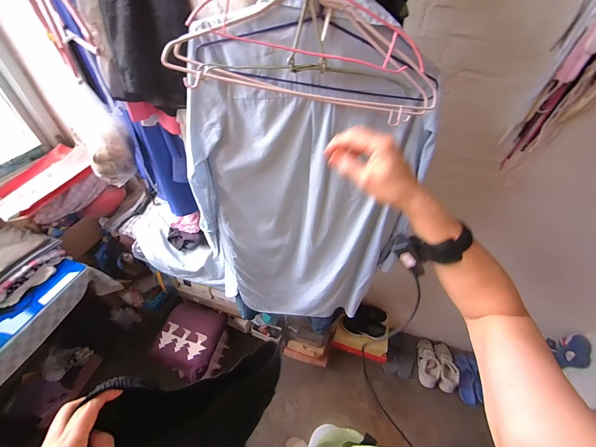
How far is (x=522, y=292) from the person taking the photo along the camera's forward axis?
127.3cm

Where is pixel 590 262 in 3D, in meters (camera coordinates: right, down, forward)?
(1.133, 0.149, 0.977)

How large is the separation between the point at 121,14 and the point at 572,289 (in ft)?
5.732

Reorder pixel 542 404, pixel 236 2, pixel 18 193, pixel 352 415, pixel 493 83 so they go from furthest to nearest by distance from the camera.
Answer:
pixel 352 415
pixel 18 193
pixel 493 83
pixel 236 2
pixel 542 404

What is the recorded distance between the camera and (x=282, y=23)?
0.403m

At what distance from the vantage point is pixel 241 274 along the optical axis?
2.747 ft

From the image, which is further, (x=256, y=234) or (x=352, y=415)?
(x=352, y=415)

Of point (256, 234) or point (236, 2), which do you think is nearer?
point (236, 2)

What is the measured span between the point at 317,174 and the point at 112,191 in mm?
1180

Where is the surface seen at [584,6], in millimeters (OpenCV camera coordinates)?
(595, -450, 523)

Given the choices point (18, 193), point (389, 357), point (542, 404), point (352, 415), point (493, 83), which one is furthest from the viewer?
point (389, 357)

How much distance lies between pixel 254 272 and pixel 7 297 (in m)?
0.861

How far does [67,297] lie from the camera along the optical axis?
37.58 inches

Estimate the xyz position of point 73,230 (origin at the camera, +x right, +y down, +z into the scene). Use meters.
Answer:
(-1.013, 0.032, 1.139)

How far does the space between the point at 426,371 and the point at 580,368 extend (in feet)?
2.061

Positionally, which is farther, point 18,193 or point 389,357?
point 389,357

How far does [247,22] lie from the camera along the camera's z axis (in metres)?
0.407

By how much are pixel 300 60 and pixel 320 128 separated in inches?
4.77

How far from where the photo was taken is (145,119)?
65.2cm

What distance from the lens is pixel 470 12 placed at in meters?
0.581

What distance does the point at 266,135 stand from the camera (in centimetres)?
51.5

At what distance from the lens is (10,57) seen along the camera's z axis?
95.5 cm

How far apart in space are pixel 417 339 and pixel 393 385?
32.8 centimetres
